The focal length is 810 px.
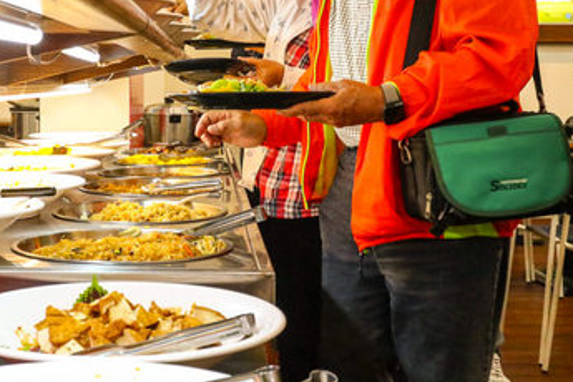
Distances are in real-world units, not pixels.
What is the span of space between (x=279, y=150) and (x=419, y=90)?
1.58 meters

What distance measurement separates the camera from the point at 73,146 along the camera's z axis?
3.91 meters

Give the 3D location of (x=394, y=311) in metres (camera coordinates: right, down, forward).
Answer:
(0.26, 0.29, 2.01)

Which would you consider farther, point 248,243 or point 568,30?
point 568,30

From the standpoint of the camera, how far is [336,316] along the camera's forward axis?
222cm

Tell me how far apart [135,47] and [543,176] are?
134cm

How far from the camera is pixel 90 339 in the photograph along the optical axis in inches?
52.2

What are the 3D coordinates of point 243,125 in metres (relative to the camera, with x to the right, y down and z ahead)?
(-0.12, -0.19, 2.29)

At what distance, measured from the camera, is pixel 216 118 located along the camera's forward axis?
2327 millimetres

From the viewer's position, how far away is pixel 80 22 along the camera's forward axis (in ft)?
4.10

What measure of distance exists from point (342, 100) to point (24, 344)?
819mm

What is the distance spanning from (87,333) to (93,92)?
3.68 m

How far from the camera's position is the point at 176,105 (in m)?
5.69

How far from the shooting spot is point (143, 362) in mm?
1178

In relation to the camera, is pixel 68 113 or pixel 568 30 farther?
pixel 568 30

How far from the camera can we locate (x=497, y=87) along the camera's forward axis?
1.79m

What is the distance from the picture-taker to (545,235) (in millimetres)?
5263

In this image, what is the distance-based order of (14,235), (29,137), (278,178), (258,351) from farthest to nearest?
(29,137) → (278,178) → (14,235) → (258,351)

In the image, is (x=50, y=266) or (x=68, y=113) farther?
(x=68, y=113)

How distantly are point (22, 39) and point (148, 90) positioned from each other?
749cm

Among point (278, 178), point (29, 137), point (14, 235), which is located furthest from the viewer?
point (29, 137)

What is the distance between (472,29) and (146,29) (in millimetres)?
699

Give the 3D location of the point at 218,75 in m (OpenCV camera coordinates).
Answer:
(-0.29, -0.49, 3.41)
